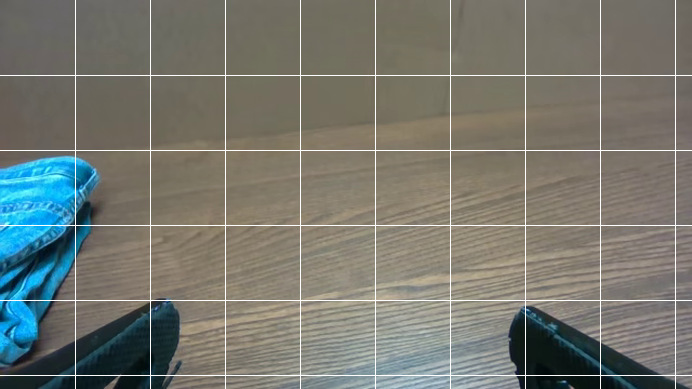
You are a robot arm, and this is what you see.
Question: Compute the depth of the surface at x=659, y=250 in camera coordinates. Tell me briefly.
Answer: Roughly 359 millimeters.

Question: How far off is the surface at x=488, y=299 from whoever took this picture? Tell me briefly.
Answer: Depth: 307 millimeters.

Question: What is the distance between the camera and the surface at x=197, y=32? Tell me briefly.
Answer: Around 497 millimeters.

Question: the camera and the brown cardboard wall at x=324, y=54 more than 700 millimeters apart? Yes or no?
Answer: no

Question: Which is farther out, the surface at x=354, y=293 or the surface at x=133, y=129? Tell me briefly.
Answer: Looks like the surface at x=133, y=129.

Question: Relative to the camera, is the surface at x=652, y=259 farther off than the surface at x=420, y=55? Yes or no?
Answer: no

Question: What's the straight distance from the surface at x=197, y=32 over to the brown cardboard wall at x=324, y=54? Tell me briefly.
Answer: roughly 187 millimeters

